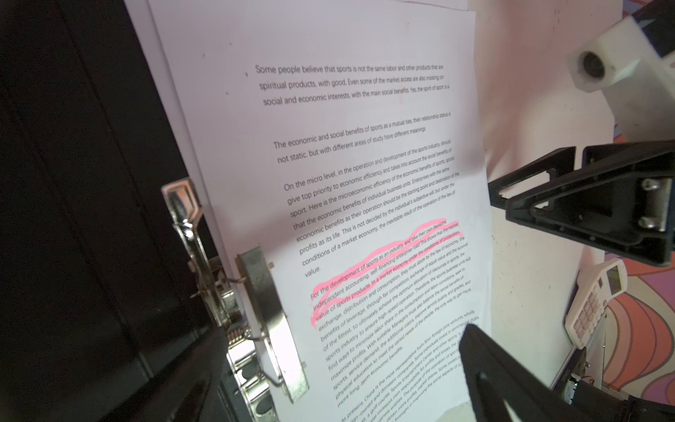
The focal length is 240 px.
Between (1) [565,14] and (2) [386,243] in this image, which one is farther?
(1) [565,14]

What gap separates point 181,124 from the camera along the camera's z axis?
3.71 inches

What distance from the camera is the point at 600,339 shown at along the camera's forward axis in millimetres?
568

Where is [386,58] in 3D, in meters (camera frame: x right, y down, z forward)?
(0.030, -0.086, 0.146)

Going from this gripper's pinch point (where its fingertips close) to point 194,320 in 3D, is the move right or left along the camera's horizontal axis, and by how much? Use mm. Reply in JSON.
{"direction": "left", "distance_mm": 62}

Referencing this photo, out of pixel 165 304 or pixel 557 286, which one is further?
pixel 557 286

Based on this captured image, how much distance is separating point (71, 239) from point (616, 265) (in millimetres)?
660

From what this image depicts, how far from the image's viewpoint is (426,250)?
184 millimetres

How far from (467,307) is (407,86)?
0.192m

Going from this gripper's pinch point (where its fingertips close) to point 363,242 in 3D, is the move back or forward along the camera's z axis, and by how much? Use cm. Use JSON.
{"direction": "forward", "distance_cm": 5.5}

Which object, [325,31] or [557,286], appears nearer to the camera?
[325,31]

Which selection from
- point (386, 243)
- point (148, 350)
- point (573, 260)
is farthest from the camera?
point (573, 260)

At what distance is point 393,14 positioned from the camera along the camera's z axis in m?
0.146

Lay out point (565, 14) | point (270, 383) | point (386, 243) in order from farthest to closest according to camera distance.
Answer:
point (565, 14) → point (386, 243) → point (270, 383)

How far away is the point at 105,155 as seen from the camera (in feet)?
0.274

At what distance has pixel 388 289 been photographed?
0.538ft

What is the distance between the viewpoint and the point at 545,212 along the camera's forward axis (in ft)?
0.537

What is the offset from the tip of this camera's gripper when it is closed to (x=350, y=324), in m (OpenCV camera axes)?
(0.008, 0.018, 0.055)

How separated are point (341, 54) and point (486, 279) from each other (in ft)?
0.766

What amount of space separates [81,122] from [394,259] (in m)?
0.164

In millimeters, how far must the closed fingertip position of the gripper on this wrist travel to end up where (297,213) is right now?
60

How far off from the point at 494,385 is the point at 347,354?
93 millimetres

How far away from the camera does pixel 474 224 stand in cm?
21.7

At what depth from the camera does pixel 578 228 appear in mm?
154

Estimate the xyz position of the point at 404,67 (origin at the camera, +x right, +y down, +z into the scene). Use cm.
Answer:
(4.3, -8.6, 15.4)

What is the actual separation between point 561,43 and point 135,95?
43.5cm

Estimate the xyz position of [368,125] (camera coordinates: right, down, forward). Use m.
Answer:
(0.018, -0.047, 0.143)
